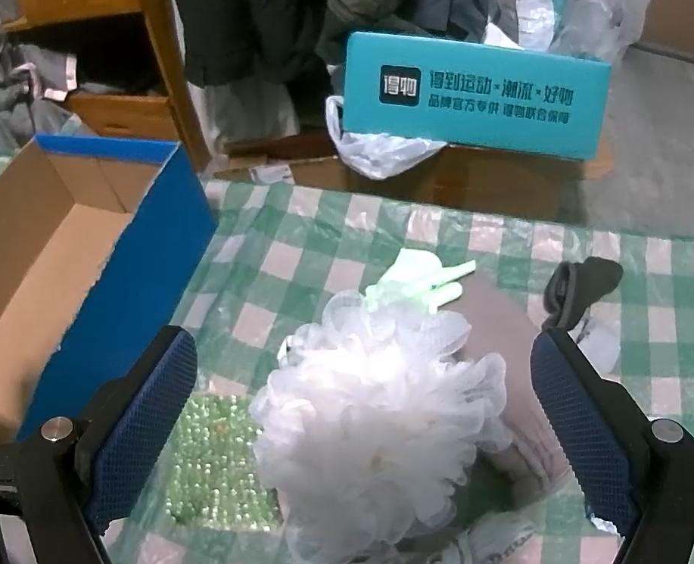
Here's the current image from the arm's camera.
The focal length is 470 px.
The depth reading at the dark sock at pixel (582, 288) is 14 inches.
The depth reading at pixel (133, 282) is 14 inches.
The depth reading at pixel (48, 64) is 35 inches.
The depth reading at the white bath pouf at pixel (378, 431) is 9 inches.
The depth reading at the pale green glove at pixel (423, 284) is 15 inches.
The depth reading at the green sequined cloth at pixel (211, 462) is 13 inches.
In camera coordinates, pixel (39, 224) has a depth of 18 inches.
